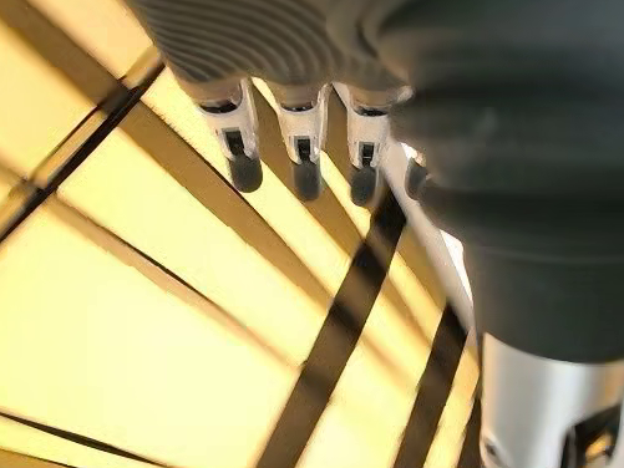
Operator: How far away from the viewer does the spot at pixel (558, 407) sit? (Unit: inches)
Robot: 3 inches
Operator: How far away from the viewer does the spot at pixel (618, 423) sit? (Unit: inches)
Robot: 3 inches
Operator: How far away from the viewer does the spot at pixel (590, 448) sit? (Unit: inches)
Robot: 3 inches
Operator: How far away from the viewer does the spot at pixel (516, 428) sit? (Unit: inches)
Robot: 3 inches
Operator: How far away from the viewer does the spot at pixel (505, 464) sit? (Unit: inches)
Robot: 3 inches
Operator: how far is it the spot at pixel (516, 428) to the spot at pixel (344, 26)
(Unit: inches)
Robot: 3 inches
